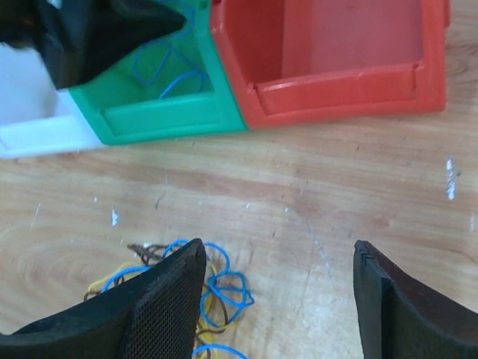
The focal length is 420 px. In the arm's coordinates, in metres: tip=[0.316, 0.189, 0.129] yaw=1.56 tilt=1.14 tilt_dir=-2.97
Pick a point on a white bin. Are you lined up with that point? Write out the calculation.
White bin: at (13, 111)
Going straight down, the gripper lands at: (359, 270)
Offset right in the image ~ -0.292 m
Offset up in the image ~ 0.138 m
Image right, in the arm's axes = (cos(yaw), sin(yaw)) = (cos(1.56), sin(1.56)) = (0.011, 1.000)
Image up, in the arm's axes = (-sin(yaw), cos(yaw)) = (-1.000, 0.011)
Move = offset right * image right + offset up * image up = -0.292 * (0.011, 1.000) + 0.138 * (-1.000, 0.011) = (-0.141, -0.290) m
New position = tip + move = (0.316, 0.189) + (-0.141, -0.290) = (0.175, -0.101) m
Distance to move = sqrt((-0.141)**2 + (-0.290)**2) = 0.322 m
Lined up (within 0.02 m)? 0.322 >= 0.02, so no
